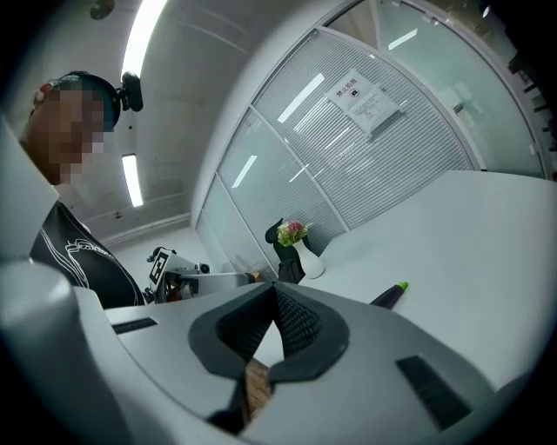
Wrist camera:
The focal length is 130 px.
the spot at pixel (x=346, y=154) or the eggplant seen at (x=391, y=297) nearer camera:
the eggplant seen at (x=391, y=297)
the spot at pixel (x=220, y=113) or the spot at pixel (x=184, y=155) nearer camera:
the spot at pixel (x=220, y=113)
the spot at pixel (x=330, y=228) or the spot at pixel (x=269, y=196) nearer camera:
the spot at pixel (x=330, y=228)
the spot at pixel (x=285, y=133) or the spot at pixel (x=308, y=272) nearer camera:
the spot at pixel (x=308, y=272)
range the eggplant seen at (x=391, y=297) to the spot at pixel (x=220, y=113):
2572 millimetres
